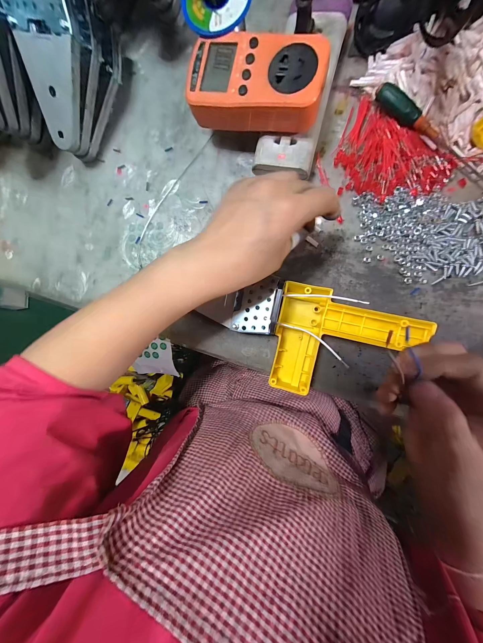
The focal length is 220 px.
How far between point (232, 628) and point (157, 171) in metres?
0.403

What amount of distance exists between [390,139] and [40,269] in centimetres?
45.7

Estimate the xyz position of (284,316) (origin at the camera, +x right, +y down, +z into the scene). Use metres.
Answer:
(0.051, -0.006, 0.259)

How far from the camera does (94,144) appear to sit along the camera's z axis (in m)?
0.280

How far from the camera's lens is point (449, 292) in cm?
23.5

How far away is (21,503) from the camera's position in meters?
0.129

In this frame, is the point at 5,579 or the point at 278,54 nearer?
the point at 5,579

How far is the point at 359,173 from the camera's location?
0.780 feet

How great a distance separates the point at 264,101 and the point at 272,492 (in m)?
0.350

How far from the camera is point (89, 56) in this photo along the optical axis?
0.234 metres

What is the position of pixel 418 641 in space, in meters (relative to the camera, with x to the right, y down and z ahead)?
(0.116, 0.210, 0.144)

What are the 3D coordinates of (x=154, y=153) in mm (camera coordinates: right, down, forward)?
(-111, -213, 280)

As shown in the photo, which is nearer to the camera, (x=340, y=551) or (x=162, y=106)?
(x=340, y=551)

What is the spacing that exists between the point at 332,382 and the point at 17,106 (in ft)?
1.587

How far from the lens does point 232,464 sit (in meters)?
0.204

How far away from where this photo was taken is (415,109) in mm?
216

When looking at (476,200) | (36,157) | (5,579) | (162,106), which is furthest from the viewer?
(36,157)

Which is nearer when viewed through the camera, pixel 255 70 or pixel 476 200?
pixel 255 70

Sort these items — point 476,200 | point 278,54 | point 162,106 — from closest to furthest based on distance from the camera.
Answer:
1. point 278,54
2. point 476,200
3. point 162,106

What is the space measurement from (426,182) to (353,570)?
0.349m

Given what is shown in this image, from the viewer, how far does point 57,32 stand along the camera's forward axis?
216mm

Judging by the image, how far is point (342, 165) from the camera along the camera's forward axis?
244mm

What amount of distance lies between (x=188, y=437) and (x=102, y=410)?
90mm
